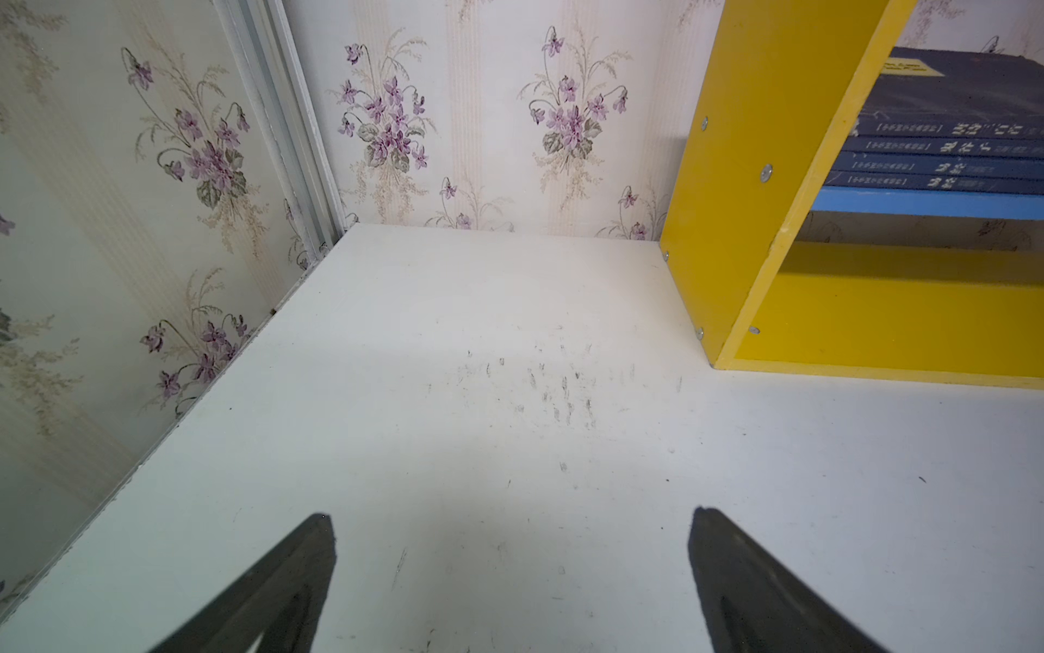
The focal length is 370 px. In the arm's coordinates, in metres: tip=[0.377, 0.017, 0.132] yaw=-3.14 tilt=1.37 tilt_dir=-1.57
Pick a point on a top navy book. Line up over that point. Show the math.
Top navy book: pixel (940, 91)
Going straight down, the gripper lands: below the picture
Gap right in the picture ≈ 0.259 m
Gap up in the picture ≈ 0.205 m
Picture right, in the arm's axes = (cos(yaw), sin(yaw)) = (cos(-3.14), sin(-3.14)) = (-1.000, -0.002)
Picture up, in the arm's axes = (-sin(yaw), cos(yaw)) = (0.002, -1.000)
Move = gap right × picture right + gap up × picture up = 0.259 × (-1.000, -0.002) + 0.205 × (0.002, -1.000) = (-0.259, -0.206) m
Goal = tip + move = (0.377, 0.017) + (-0.259, -0.206) = (0.118, -0.189) m
Length of the move = √((-0.259)² + (-0.206)²) = 0.331 m
Lined up to begin with (within 0.02 m)? 0.331 ≥ 0.02, so no
